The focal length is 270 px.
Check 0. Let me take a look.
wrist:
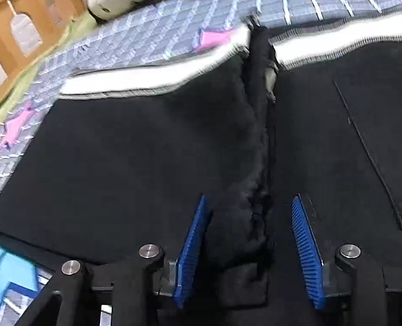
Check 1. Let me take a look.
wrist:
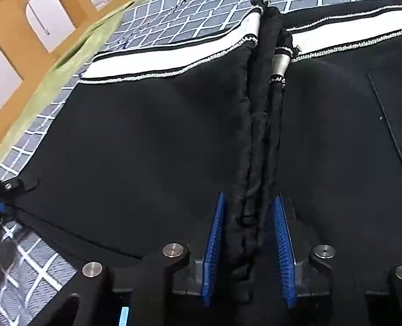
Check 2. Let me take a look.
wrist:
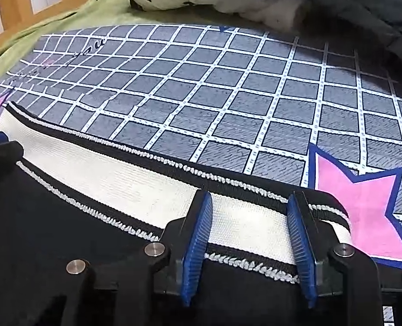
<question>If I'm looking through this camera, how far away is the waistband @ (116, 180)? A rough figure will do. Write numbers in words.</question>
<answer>six inches</answer>
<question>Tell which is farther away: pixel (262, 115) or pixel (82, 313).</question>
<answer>pixel (262, 115)</answer>
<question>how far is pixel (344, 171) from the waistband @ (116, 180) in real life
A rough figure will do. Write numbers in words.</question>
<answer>six inches</answer>
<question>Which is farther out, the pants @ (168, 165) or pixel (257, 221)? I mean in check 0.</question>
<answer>the pants @ (168, 165)</answer>
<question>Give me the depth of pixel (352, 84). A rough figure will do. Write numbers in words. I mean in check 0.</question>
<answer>six inches</answer>
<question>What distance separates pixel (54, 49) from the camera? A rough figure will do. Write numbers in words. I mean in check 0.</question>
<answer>thirty-four inches</answer>
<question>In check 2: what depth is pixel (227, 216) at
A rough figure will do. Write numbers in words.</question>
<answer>five inches</answer>
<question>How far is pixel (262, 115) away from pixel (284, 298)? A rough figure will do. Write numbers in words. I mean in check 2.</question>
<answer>seven inches</answer>
